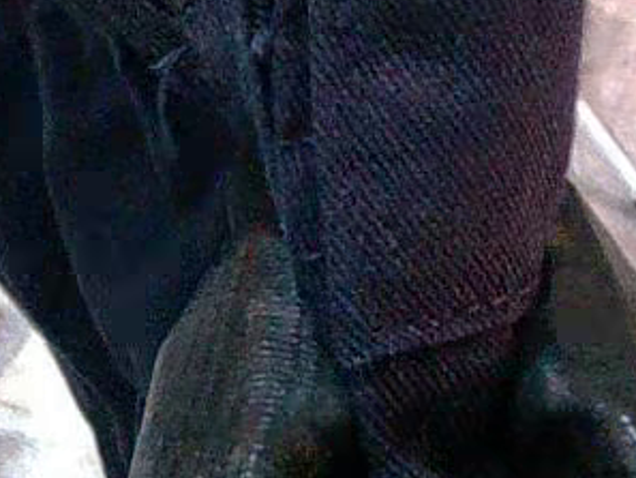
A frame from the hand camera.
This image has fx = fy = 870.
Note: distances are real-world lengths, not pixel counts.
Q: Calculate the distance from point (298, 367) to point (7, 367).
A: 85.4 cm.
Q: What's the spatial distance between point (410, 434) and point (234, 35)?
A: 3.2 cm.
Q: Checking: how far is point (482, 129) from my camera right now?
A: 5.9 cm.
Q: Could you estimate how far point (298, 367) is from the camera?
A: 6.0 cm.
